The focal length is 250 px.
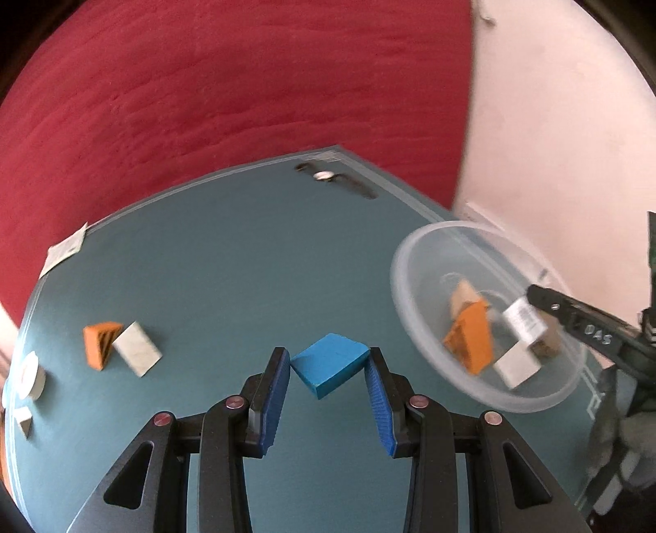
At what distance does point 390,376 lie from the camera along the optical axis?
0.091 m

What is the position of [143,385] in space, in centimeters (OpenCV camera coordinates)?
(-16.1, 8.4, 16.3)

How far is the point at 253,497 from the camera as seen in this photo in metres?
0.115

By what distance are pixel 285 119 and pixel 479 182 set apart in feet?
2.225

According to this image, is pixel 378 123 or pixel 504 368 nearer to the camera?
pixel 504 368

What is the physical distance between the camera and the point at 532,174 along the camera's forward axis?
0.514 metres

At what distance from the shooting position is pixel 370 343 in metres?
0.198

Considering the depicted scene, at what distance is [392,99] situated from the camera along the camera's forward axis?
49.8cm

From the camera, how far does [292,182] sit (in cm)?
40.0

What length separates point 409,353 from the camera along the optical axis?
19.0 cm

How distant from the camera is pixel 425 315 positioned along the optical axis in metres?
0.213

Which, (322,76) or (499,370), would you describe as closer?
(499,370)

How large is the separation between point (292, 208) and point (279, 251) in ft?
0.309

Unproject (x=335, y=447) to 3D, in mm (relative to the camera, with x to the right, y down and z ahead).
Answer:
(4, 105, 142)

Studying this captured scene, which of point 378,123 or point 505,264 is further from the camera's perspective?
point 378,123

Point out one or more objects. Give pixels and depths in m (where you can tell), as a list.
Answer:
- orange striped wedge (101,345)
- white block (517,365): 0.155 m
- white roll (31,375)
- teal table (230,263): 0.265 m
- small pale wedge (25,422)
- blue block (328,361): 0.115 m

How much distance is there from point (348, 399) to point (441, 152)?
0.795 meters

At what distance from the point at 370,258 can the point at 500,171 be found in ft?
2.344
